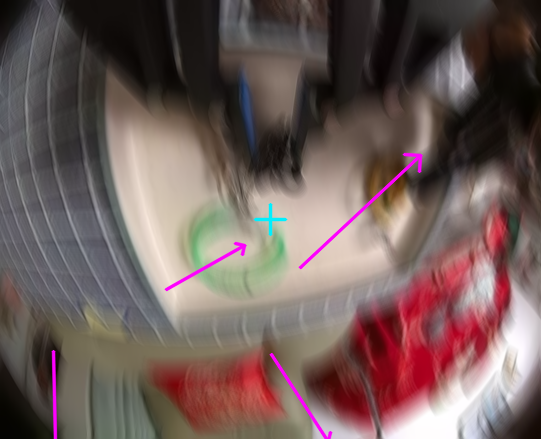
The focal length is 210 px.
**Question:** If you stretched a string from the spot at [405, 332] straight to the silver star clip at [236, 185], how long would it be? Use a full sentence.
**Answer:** The segment joining the spot at [405, 332] and the silver star clip at [236, 185] has a length of 0.798 meters.

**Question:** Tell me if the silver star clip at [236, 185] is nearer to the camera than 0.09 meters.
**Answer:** No

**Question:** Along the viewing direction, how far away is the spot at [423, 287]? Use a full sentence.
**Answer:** In this image, the depth of the spot at [423, 287] is roughly 0.731 meters.

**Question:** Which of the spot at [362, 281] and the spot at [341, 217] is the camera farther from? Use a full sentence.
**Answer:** Comparing how far the spot at [362, 281] and the spot at [341, 217] are from the camera, the farther is the spot at [362, 281].

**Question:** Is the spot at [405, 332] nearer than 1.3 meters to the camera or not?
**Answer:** Yes

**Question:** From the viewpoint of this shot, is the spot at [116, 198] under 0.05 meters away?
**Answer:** No

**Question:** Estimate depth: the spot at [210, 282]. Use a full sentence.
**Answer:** From the viewpoint of this photo, the spot at [210, 282] is 0.180 meters away.

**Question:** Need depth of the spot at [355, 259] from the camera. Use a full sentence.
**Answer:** The distance between the lens and the spot at [355, 259] is 0.215 meters.

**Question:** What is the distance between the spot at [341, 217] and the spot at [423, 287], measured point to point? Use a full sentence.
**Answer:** In the real scene, the spot at [341, 217] and the spot at [423, 287] are separated by 0.902 meters, point to point.

